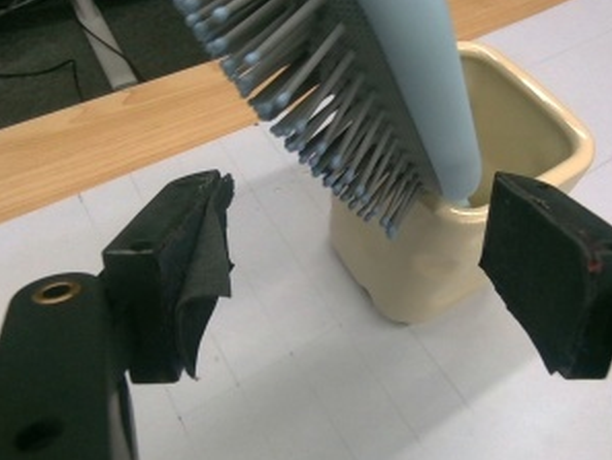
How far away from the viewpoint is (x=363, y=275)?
0.231 meters

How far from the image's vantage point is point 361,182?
0.111 metres

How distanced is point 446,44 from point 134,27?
5.178ft

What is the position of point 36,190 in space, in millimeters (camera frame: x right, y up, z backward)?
(-177, 26, -305)

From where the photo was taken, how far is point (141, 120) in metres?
0.340

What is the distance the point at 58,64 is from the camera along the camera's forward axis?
1.322m

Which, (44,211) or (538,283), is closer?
(538,283)

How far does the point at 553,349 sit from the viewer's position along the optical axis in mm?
85

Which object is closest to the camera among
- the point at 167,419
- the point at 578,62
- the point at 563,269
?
the point at 563,269

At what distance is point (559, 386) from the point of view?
223 millimetres

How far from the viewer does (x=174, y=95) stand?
355 mm

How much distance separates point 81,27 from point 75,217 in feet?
4.547

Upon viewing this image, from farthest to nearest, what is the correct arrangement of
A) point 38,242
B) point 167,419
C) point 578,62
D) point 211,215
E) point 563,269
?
point 578,62 > point 38,242 > point 167,419 > point 211,215 > point 563,269

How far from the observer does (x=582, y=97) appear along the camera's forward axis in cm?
34.0

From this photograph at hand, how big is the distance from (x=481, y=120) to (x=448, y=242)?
0.286 ft

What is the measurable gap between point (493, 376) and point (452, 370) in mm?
22

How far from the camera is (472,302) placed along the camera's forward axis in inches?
9.73

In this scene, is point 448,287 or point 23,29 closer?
point 448,287

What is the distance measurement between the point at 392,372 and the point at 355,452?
4.3 cm

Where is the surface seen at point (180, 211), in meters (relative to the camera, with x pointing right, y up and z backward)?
(-0.025, 0.004, -0.091)

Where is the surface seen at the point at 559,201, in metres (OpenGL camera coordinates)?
(0.054, 0.006, -0.091)

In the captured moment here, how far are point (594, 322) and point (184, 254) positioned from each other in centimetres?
7.7

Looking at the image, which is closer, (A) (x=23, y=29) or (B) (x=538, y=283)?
(B) (x=538, y=283)
